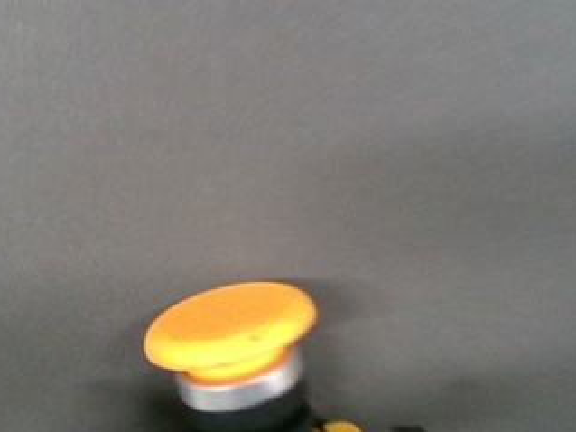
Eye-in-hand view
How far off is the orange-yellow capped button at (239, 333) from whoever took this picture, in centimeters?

The camera is 15.3 centimeters from the orange-yellow capped button at (239, 333).

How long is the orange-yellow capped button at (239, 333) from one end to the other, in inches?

I'd put the orange-yellow capped button at (239, 333) at 1.5 inches.

